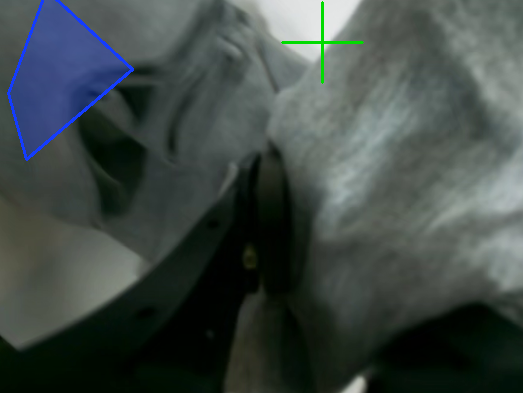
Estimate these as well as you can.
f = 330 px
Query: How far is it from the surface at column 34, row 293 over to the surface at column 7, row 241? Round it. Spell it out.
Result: Four centimetres.
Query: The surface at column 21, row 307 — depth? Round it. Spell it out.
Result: Twenty-seven centimetres.
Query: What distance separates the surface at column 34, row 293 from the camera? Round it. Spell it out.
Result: Twenty-six centimetres.
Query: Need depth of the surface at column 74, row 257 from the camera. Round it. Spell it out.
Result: Twenty-six centimetres.
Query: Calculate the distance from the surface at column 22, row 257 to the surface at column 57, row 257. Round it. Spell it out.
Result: Three centimetres.
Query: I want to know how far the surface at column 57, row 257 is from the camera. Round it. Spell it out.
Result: Twenty-six centimetres.
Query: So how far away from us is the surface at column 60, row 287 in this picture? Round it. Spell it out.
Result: Twenty-six centimetres.
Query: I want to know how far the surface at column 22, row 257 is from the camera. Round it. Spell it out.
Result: Twenty-seven centimetres.
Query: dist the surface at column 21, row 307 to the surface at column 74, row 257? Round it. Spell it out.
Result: Six centimetres.
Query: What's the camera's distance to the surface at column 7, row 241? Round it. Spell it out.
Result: Twenty-seven centimetres.
